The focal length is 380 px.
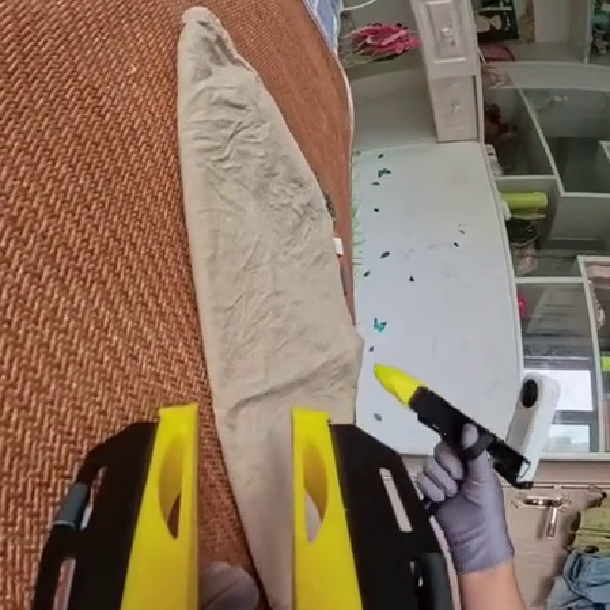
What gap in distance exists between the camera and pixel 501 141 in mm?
3634

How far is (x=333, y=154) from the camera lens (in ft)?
3.449

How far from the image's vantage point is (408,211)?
128.25 inches

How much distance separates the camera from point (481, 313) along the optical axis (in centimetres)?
273.5

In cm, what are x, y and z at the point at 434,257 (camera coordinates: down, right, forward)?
(-40.7, 101.8, 302.9)

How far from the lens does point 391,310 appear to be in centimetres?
297.8

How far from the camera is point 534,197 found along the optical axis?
3137 mm

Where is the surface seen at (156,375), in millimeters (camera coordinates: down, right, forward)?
(58, -130, 316)

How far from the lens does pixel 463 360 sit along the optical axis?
2.635 m

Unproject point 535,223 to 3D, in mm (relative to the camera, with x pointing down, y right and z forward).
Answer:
(-853, 2113, 3266)

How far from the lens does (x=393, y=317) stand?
9.673 ft

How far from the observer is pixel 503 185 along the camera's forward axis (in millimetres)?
3233
